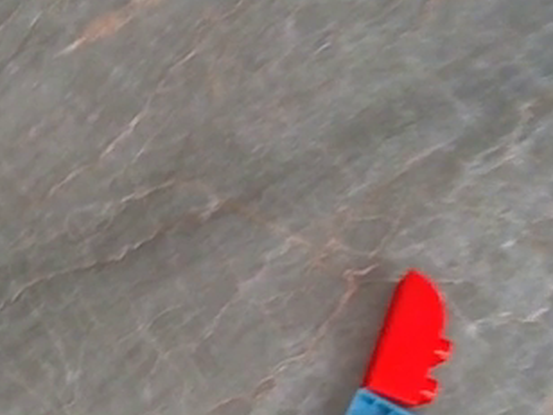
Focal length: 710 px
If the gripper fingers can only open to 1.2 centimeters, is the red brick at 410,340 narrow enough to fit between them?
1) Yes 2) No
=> 2
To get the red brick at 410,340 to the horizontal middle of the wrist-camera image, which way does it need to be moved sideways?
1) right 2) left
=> 2
